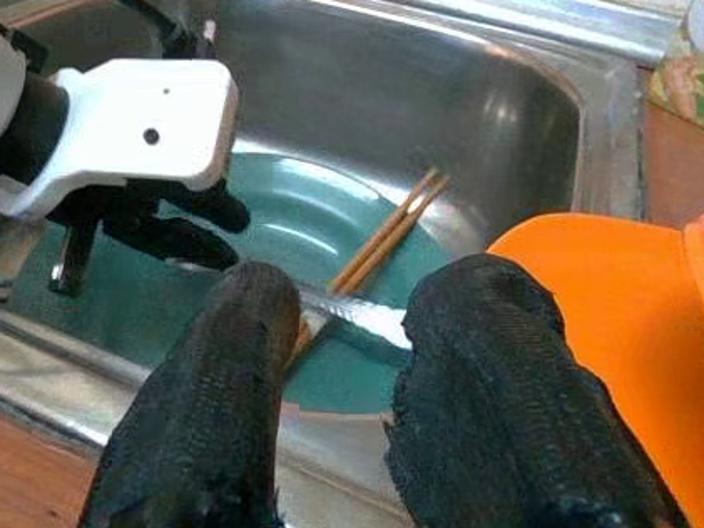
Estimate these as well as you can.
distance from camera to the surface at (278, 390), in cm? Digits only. 7.8
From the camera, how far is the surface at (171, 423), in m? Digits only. 0.065
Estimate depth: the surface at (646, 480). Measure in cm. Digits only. 6.5
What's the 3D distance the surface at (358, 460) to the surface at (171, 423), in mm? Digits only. 130
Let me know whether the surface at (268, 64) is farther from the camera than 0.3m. yes
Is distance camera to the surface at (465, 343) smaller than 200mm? yes
